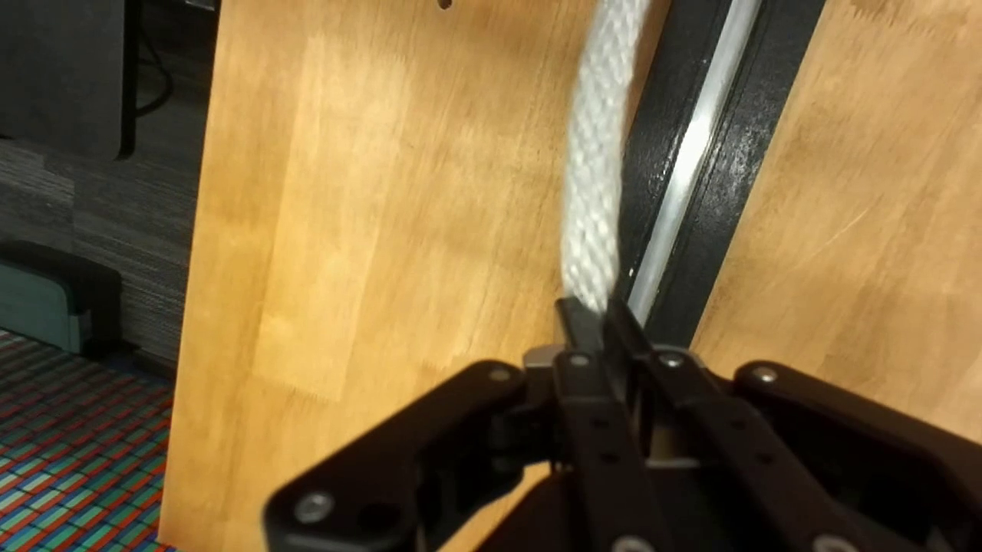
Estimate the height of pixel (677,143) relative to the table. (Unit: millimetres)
about 58 mm

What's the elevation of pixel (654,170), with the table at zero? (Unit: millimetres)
about 58 mm

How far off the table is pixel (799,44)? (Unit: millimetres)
about 56 mm

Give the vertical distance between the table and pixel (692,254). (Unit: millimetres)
about 57 mm

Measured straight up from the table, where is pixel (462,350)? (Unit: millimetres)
about 0 mm

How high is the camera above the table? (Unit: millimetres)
about 370 mm

